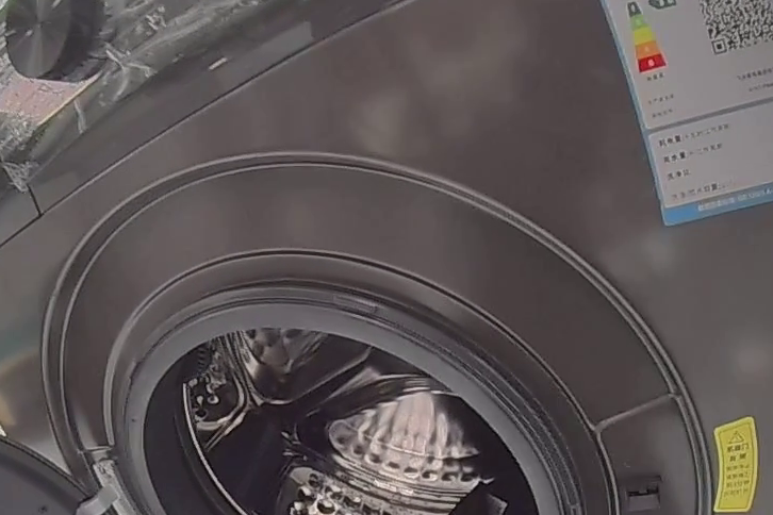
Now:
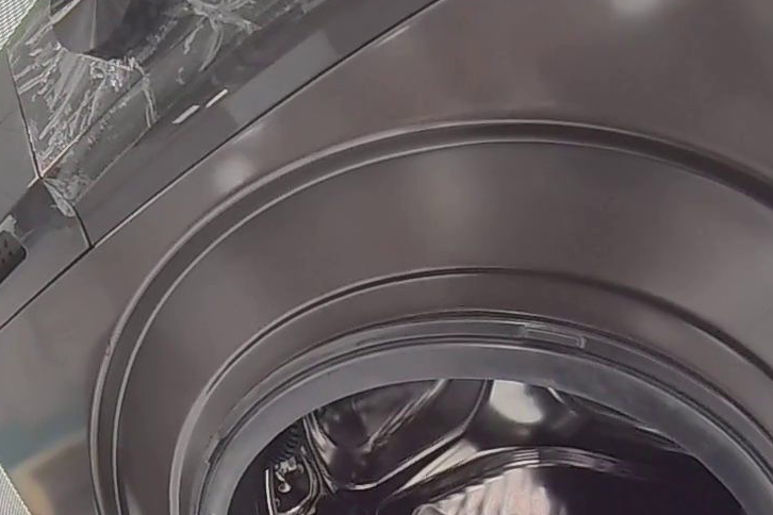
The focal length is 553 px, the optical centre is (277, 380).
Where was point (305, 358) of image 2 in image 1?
[196, 306]
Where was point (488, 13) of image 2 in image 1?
[316, 76]
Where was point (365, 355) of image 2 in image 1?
[236, 309]
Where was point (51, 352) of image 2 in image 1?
[12, 290]
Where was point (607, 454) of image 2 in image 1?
hidden
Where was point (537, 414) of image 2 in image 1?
hidden
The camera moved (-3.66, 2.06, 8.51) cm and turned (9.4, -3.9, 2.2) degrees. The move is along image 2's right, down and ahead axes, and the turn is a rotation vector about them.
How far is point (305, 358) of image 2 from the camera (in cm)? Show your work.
Same point in image 1: (196, 306)
Lens distortion: small
Without the rotation = (196, 306) rotated by (-9.4, 3.9, -2.2) degrees = (234, 400)
Disparity in x = 234 − 305 = -71 px
Pixels from centre = 234 − 277 = -43 px
Depth = (focal length × move right − pixels from centre × move ahead) / disparity = (553 × (-3.66) − (-43) × 8.51) / (-71) = (-2023.98 − (-365.93)) / (-71) = -1658.05 / (-71) = 23.4 cm
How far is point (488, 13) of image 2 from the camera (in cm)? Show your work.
Same point in image 1: (316, 76)
Lens distortion: too large to triangulate
Depth ≈ 14.1 cm
